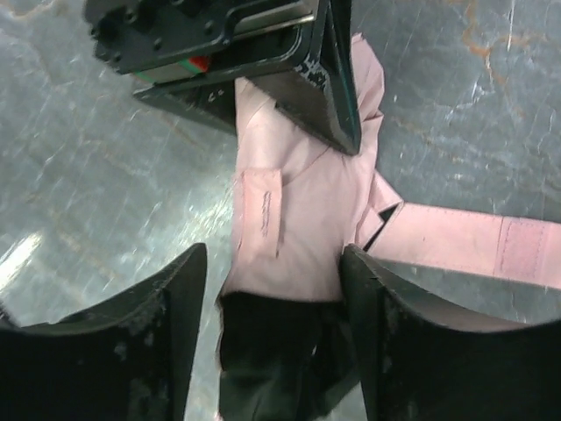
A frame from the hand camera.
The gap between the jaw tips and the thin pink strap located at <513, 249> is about 12 cm.
